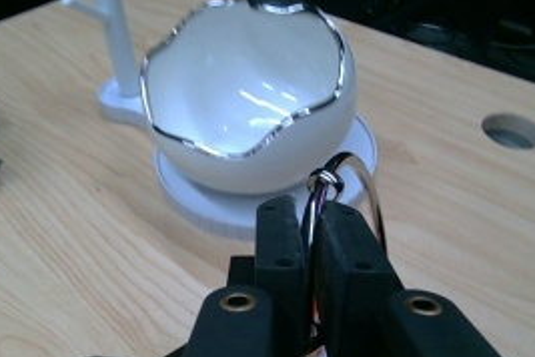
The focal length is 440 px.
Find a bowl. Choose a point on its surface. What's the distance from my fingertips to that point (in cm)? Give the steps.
Where the fingertips would meet: at (304, 245), depth ≈ 11.2 cm
Bowl: at (247, 75), depth ≈ 32.8 cm
Forward = object depth - fingertip depth = 32.8 - 11.2 = 21.6 cm
Right of the fingertips ≈ -2.6 cm
Down from the fingertips ≈ -11.6 cm
Distance = √(forward² + right² + down²) = √(21.6² + (-2.6)² + (-11.6)²) = 24.7 cm
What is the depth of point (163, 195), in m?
0.32
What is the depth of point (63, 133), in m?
0.37
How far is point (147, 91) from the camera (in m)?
0.27
